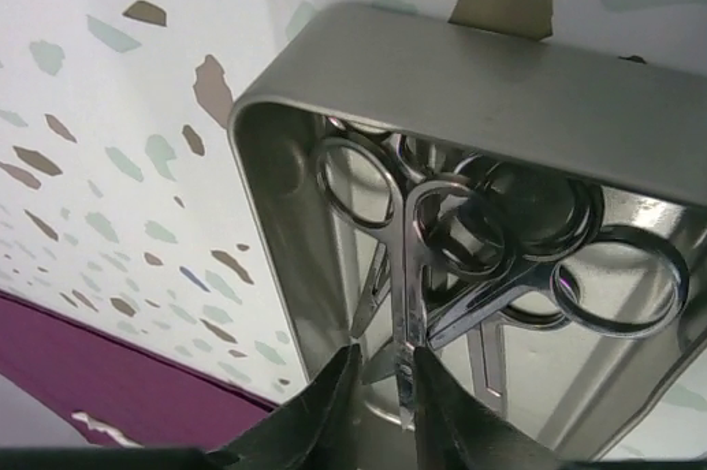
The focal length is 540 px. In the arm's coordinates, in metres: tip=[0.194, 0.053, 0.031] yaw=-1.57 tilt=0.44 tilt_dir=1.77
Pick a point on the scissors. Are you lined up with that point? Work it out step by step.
Scissors: at (399, 231)
Going straight down, the gripper lands at: (401, 331)
Offset right in the image ≈ -0.002 m
Offset up in the image ≈ 0.039 m
Image right, in the arm's axes = (cos(yaw), sin(yaw)) = (cos(-1.57), sin(-1.57)) = (0.001, -1.000)
Image up, in the arm's axes = (-sin(yaw), cos(yaw)) = (1.000, 0.001)
Move = offset right * image right + offset up * image up = -0.002 * (0.001, -1.000) + 0.039 * (1.000, 0.001) = (0.039, 0.002) m
Goal = tip + move = (0.194, 0.053) + (0.039, 0.002) = (0.233, 0.055) m
Distance to move = sqrt(0.039^2 + 0.002^2) = 0.039 m
Lined up (within 0.02 m)? 0.039 >= 0.02, so no
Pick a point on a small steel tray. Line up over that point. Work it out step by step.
Small steel tray: at (676, 144)
Going straight down, the gripper lands at: (401, 331)
Offset right in the image ≈ 0.042 m
Offset up in the image ≈ 0.084 m
Image right, in the arm's axes = (cos(yaw), sin(yaw)) = (cos(-1.57), sin(-1.57)) = (0.001, -1.000)
Image up, in the arm's axes = (-sin(yaw), cos(yaw)) = (1.000, 0.001)
Move = offset right * image right + offset up * image up = 0.042 * (0.001, -1.000) + 0.084 * (1.000, 0.001) = (0.084, -0.042) m
Goal = tip + move = (0.194, 0.053) + (0.084, -0.042) = (0.278, 0.011) m
Distance to move = sqrt(0.084^2 + (-0.042)^2) = 0.094 m
Lined up to begin with (within 0.02 m)? 0.094 >= 0.02, so no
